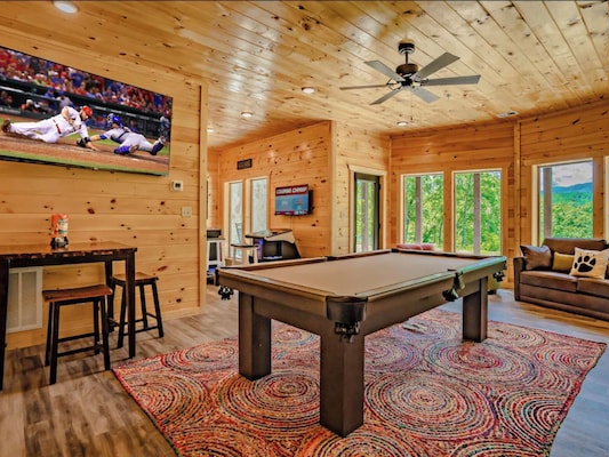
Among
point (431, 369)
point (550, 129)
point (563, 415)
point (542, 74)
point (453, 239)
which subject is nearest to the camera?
point (563, 415)

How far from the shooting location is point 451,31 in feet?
9.55

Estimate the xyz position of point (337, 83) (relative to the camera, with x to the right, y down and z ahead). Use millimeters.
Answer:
(394, -1710, 4162)

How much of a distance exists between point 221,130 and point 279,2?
4.30m

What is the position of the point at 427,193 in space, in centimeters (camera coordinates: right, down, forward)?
(237, -67, 672)

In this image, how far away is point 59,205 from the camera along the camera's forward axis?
3274mm

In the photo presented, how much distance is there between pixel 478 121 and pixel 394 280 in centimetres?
477

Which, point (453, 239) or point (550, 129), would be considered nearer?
point (550, 129)

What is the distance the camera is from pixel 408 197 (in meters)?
6.93

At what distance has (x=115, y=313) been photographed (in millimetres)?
3598

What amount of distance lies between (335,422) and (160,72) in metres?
3.73

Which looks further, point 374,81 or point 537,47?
point 374,81

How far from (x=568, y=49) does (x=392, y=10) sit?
194cm

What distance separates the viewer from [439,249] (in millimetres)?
6428

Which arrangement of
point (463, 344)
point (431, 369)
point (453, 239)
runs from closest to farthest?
point (431, 369), point (463, 344), point (453, 239)

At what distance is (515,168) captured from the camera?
5.62 metres

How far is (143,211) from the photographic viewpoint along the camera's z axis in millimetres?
3776

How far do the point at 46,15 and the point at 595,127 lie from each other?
6.45 m

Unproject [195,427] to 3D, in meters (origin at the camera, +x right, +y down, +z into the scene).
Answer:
(-0.59, 1.09, 1.93)

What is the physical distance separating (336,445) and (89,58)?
12.4ft

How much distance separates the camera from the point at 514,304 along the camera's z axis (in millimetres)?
4633

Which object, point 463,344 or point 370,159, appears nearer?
point 463,344

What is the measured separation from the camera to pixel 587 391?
2.32 m
